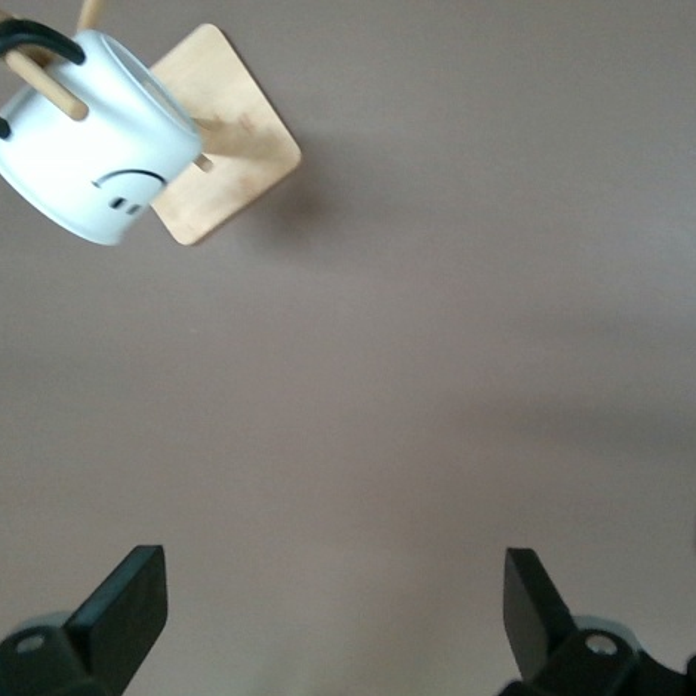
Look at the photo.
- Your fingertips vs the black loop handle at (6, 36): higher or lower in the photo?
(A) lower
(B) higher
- (A)
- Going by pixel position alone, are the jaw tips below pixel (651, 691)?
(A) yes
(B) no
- (B)
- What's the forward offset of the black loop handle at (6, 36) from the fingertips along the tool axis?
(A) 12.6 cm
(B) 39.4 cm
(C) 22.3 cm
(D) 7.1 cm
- (A)
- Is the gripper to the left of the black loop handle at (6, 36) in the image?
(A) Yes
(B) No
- (B)
